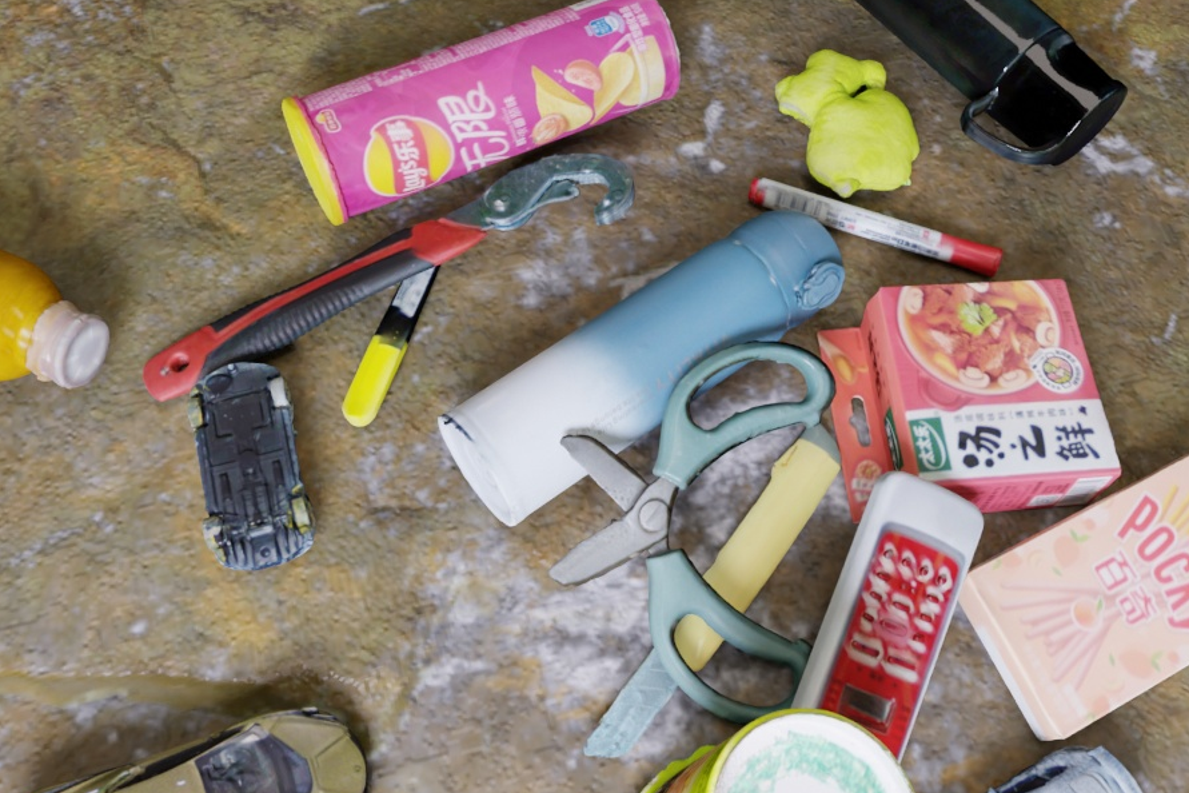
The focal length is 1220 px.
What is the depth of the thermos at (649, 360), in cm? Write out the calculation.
Opposite edges: (462, 478), (833, 240)
Actual size across the line of sight ≈ 22.1 cm
Apparent size = sqrt((833 - 462)^2 + (478 - 240)^2) = 441 px
Distance from the camera = focal length * actual size / apparent size = 1220 * 22.1 / 441 = 61.1 cm
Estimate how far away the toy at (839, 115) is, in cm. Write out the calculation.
Opposite edges: (820, 50), (888, 191)
Actual size across the line of sight ≈ 9.2 cm
Apparent size = sqrt((888 - 820)^2 + (191 - 50)^2) = 157 px
Distance from the camera = focal length * actual size / apparent size = 1220 * 9.2 / 157 = 71.5 cm
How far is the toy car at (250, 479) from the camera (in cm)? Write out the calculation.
Opposite edges: (230, 364), (267, 568)
Actual size across the line of sight ≈ 10.0 cm
Apparent size = sqrt((267 - 230)^2 + (568 - 364)^2) = 207 px
Distance from the camera = focal length * actual size / apparent size = 1220 * 10.0 / 207 = 58.9 cm
